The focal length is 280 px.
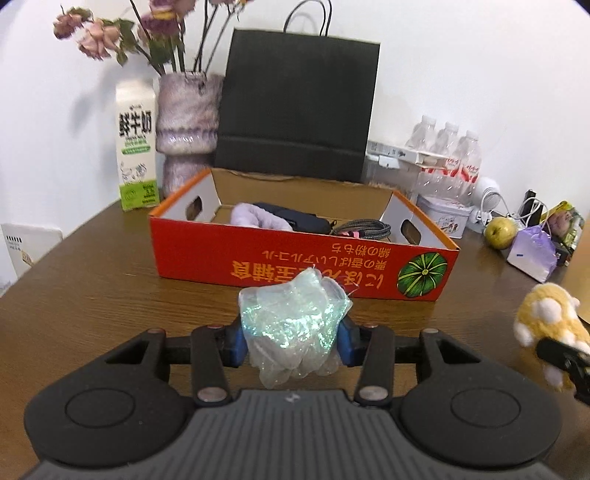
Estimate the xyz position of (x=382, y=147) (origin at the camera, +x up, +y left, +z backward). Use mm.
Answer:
(179, -163, -460)

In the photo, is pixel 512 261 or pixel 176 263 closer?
pixel 176 263

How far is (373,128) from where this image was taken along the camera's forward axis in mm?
531

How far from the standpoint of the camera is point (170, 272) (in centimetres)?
27.1

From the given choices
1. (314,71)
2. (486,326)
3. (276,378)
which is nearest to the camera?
(276,378)

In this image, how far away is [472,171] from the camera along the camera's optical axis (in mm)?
509

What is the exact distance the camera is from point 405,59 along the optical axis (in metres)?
0.452

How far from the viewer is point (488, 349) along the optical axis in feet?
0.730

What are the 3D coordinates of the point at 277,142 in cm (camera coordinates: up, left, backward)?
(17.2, 2.7, -43.7)

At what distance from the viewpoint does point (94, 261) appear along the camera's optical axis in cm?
28.4

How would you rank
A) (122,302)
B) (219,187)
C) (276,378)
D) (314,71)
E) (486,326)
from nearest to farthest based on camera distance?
(276,378) < (122,302) < (486,326) < (314,71) < (219,187)

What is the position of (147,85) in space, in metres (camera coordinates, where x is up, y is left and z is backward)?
(0.280, 0.255, -0.371)

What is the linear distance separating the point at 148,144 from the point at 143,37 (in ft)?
0.709

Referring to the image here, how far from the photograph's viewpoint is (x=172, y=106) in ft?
1.278

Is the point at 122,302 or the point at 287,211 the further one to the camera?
the point at 287,211

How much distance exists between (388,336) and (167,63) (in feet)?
1.675

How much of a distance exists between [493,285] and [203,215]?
0.456 m

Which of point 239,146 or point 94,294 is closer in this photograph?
point 94,294

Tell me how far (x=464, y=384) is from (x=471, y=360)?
0.022 metres

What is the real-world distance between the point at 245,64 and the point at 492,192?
581 millimetres

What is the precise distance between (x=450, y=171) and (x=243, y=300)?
557 millimetres

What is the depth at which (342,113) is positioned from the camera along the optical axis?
41.1 centimetres

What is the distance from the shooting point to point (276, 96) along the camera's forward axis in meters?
0.405
